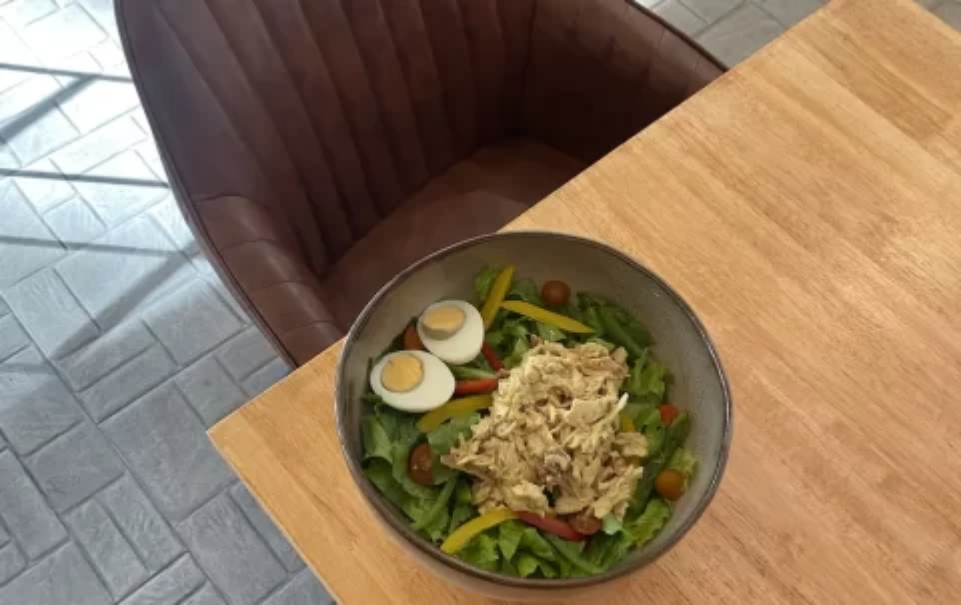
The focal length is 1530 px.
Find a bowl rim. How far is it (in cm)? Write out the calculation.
Pixel: (495, 575)
Endpoints: (335, 387), (727, 455)
Size in the image = sqrt((727 - 335)**2 + (455 - 387)**2) = 398 px
Real size ~ 21.6 cm
Depth = focal length * real size / size in the image = 1530 * 21.6 / 398 = 83.0 cm
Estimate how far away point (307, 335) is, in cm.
105.7
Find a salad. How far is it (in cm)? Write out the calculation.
Pixel: (527, 427)
Endpoints: (371, 367), (683, 491)
Size in the image = sqrt((683 - 371)**2 + (491 - 367)**2) = 336 px
Real size ~ 19.3 cm
Depth = focal length * real size / size in the image = 1530 * 19.3 / 336 = 87.9 cm
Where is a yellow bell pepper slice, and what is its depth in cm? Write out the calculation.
Pixel: (547, 317)
Endpoints: (501, 303), (591, 331)
Size in the image = sqrt((591 - 501)**2 + (331 - 303)**2) = 94 px
Real size ~ 5.8 cm
Depth = focal length * real size / size in the image = 1530 * 5.8 / 94 = 94.4 cm
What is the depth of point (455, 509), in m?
0.874
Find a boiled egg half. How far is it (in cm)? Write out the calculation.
Pixel: (413, 381)
Endpoints: (371, 375), (453, 387)
Size in the image = sqrt((453 - 371)**2 + (387 - 375)**2) = 83 px
Real size ~ 4.9 cm
Depth = focal length * real size / size in the image = 1530 * 4.9 / 83 = 90.3 cm
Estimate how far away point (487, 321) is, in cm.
93.5
